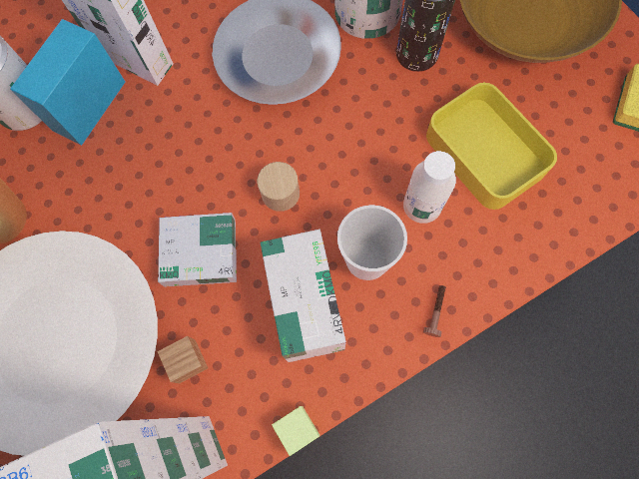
Need depth of the spot at pixel [609, 144] from the camera.
(a) 3.12 meters
(b) 6.73 meters
(c) 1.45 meters
(d) 0.67 meters
=> (d) 0.67 meters
The spot at pixel [522, 174] is how far from the camera?
(a) 0.99 meters
(b) 1.49 meters
(c) 0.66 meters
(d) 0.44 meters
=> (c) 0.66 meters
Quick one: depth of the cube near [296, 430]?
(a) 0.26 meters
(b) 0.12 meters
(c) 1.20 meters
(d) 0.56 meters
=> (d) 0.56 meters
Roughly how much farther back than the spot at pixel [495, 197] is the spot at pixel [532, 27]?
(a) 0.63 meters
(b) 0.18 meters
(c) 0.34 meters
(d) 0.10 meters
=> (d) 0.10 meters
I'd like the distance from the camera to the tray near [490, 145].
(a) 0.67 meters
(b) 0.14 meters
(c) 0.40 meters
(d) 0.24 meters
=> (a) 0.67 meters
Depth to the spot at pixel [134, 438], please.
(a) 0.22 meters
(b) 0.36 meters
=> (b) 0.36 meters
